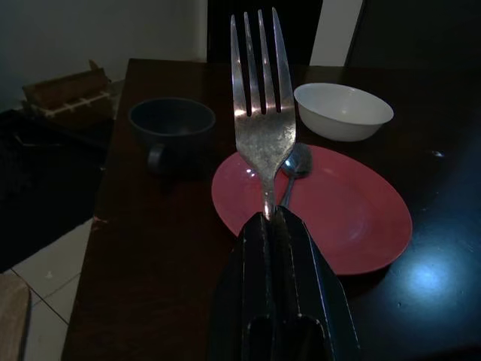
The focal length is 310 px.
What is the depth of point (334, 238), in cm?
29.2
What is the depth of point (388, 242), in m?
0.279
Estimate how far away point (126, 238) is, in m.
0.269
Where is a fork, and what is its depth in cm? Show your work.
Pixel: (260, 120)
Edges: (234, 116), (294, 112)
Apparent size = sqrt((294 - 234)^2 + (116 - 112)^2) = 60 px
Actual size ≈ 2.4 cm
Distance = focal length * actual size / apparent size = 310 * 2.4 / 60 = 12.4 cm
